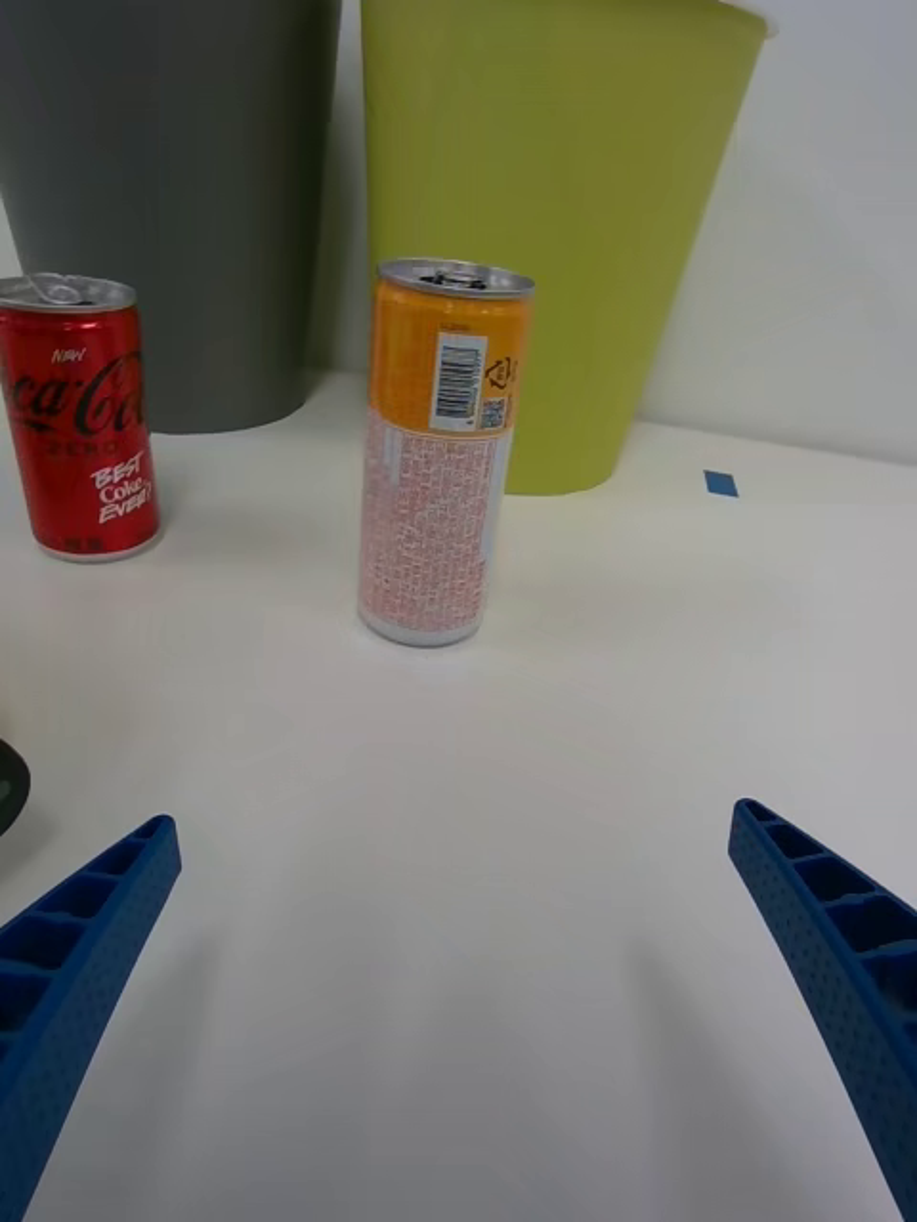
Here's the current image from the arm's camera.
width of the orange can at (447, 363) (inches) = 1.9
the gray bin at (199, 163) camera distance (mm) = 364
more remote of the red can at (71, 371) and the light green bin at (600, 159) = light green bin
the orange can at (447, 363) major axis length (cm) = 13.8
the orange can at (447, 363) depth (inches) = 9.0
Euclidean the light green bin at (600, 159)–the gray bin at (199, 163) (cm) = 19.4
